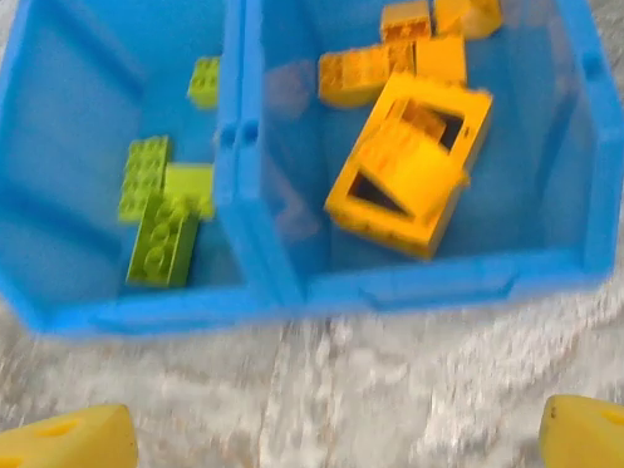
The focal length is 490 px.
Input: Figure out if the end effector must move up or down in its own image frame to point at the blue tray at (258, 124).
A. up B. down
Output: A.
Input: Relative to where the hand is now, is the blue tray at (258, 124) left or right?
A. left B. right
Output: A.
Input: Given the gripper's current pointing direction, how far ahead of the fingertips is the blue tray at (258, 124)?
A. 10.4cm B. 7.1cm C. 15.1cm
Output: C.
